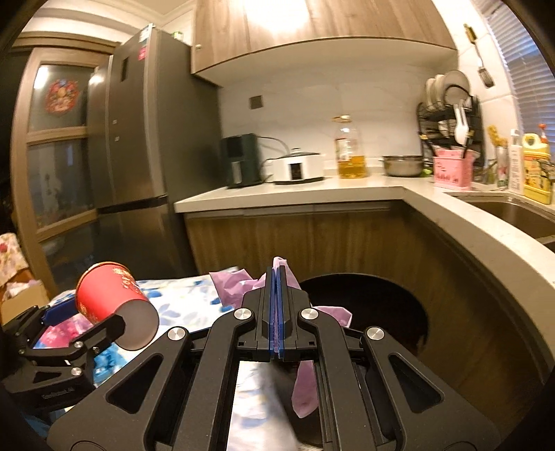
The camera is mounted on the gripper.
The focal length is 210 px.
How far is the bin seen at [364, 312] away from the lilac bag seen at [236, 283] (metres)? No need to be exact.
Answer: 0.29 metres
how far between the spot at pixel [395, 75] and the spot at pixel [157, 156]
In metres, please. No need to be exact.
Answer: 1.46 metres
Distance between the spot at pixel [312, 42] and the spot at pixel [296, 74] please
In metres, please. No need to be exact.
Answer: 0.38 metres
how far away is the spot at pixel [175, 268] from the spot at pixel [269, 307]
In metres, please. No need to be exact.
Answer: 0.97 metres
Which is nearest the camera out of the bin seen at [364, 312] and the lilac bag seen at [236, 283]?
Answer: The lilac bag
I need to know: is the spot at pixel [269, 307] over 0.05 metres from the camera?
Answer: Yep
